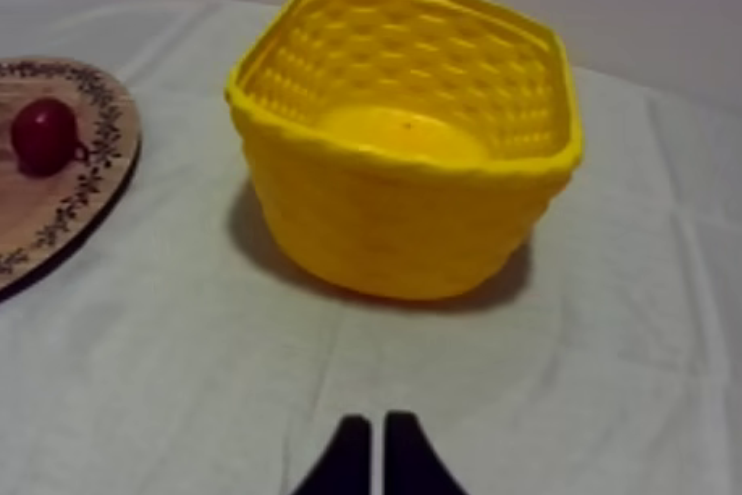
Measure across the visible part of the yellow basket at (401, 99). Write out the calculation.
Physical span ≈ 16.2 cm
Edges: (244, 141), (581, 141)
Apparent span = 581 − 244 = 337 px
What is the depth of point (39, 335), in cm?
29.2
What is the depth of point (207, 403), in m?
0.285
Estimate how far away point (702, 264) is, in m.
0.420
